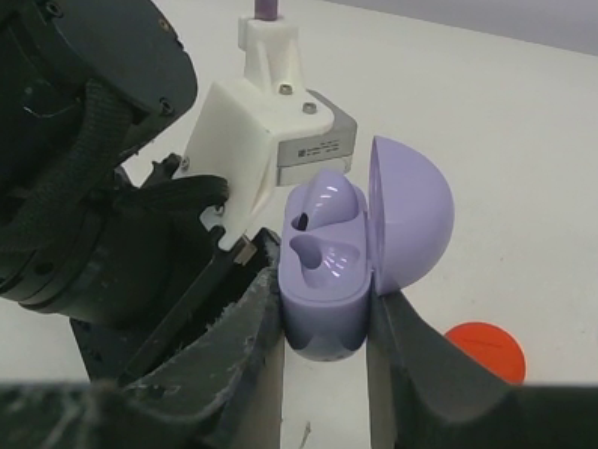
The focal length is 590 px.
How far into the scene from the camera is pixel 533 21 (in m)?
0.597

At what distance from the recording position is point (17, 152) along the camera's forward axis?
0.165 meters

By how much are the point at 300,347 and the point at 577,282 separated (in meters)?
0.294

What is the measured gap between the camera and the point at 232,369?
0.086 metres

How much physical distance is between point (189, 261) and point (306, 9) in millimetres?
530

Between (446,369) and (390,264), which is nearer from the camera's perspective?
(446,369)

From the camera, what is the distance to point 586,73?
535 millimetres

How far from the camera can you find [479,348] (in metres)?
0.314

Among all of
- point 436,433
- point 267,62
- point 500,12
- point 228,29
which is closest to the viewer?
point 436,433

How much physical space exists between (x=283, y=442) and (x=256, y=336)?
0.761 ft

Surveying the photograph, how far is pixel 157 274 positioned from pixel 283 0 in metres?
0.569

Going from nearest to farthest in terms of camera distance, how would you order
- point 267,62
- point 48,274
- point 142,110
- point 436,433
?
1. point 436,433
2. point 142,110
3. point 48,274
4. point 267,62

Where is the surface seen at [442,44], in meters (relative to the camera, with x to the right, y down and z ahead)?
(0.150, -0.188, 0.601)

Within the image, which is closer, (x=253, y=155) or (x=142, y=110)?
(x=142, y=110)

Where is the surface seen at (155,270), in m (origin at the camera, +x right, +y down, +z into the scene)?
(-0.057, 0.018, 0.237)

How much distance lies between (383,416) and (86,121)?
0.107m

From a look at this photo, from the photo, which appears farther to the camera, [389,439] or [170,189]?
[170,189]

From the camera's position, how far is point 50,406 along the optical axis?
0.034m

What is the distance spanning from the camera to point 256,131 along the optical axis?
220 mm

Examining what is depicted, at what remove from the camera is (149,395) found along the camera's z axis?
0.074 metres

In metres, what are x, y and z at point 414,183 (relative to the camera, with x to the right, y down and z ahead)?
(0.025, -0.009, 0.125)

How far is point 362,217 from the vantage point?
0.139 m

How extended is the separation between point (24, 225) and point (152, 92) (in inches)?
2.17
